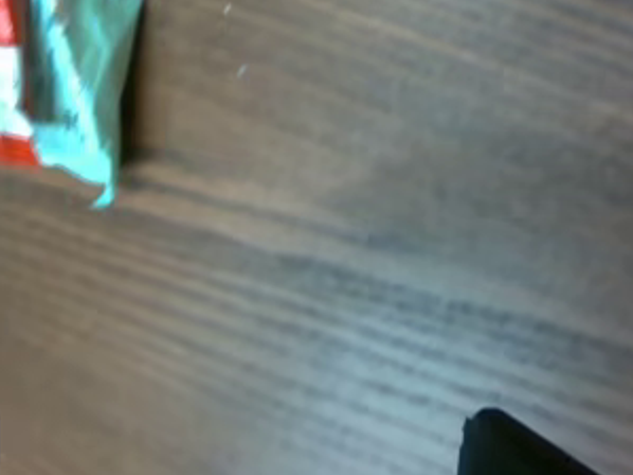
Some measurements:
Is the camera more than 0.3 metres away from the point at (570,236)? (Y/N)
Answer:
N
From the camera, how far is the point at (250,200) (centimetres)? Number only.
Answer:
21
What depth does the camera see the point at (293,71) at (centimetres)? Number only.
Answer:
19
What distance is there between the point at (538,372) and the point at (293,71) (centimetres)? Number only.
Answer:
11
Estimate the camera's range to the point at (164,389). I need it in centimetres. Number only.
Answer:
25
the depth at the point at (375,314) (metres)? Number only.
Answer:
0.21
